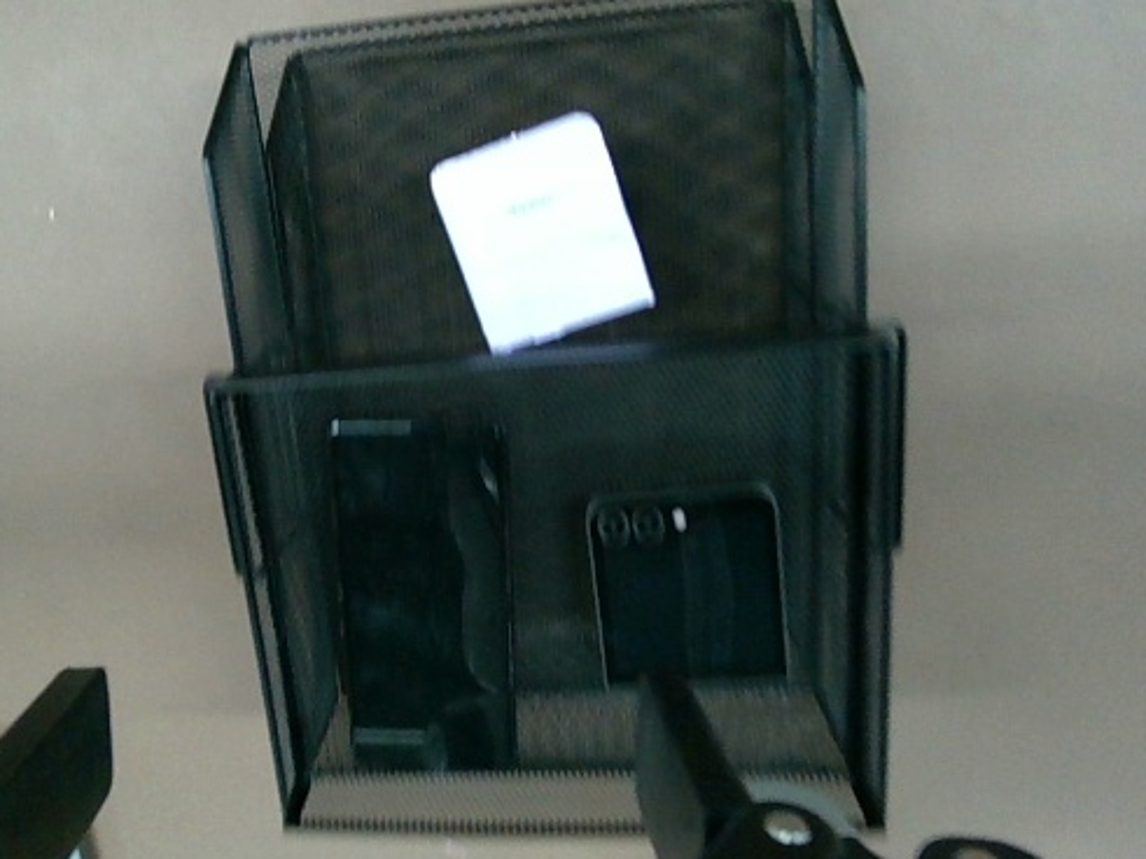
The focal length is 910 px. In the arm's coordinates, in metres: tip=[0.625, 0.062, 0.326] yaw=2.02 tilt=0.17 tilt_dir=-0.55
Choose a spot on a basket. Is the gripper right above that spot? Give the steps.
Basket: at (530, 365)
Spot straight below the gripper: (501, 354)
Error right in the picture ≈ 0.021 m
Error up in the picture ≈ 0.024 m
Picture right, in the arm's axes = (cos(yaw), sin(yaw)) = (cos(2.02), sin(2.02)) = (-0.434, 0.901)
Picture up, in the arm's axes = (-sin(yaw), cos(yaw)) = (-0.901, -0.434)
Move = error right × picture right + error up × picture up = 0.021 × (-0.434, 0.901) + 0.024 × (-0.901, -0.434) = (-0.031, 0.009) m
New position = tip + move = (0.625, 0.062) + (-0.031, 0.009) = (0.594, 0.071) m
Length of the move = √((-0.031)² + 0.009²) = 0.032 m
Lined up (within 0.02 m)? 0.032 ≥ 0.02, so no
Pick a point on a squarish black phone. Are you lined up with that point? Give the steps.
Squarish black phone: at (689, 587)
Spot straight below the gripper: (501, 354)
Error right in the picture ≈ 0.083 m
Error up in the picture ≈ -0.063 m
Picture right, in the arm's axes = (cos(yaw), sin(yaw)) = (cos(2.02), sin(2.02)) = (-0.434, 0.901)
Picture up, in the arm's axes = (-sin(yaw), cos(yaw)) = (-0.901, -0.434)
Move = error right × picture right + error up × picture up = 0.083 × (-0.434, 0.901) + (-0.063) × (-0.901, -0.434) = (0.021, 0.102) m
New position = tip + move = (0.625, 0.062) + (0.021, 0.102) = (0.646, 0.164) m
Length of the move = √(0.021² + 0.102²) = 0.104 m
Lined up (within 0.02 m)? 0.104 ≥ 0.02, so no
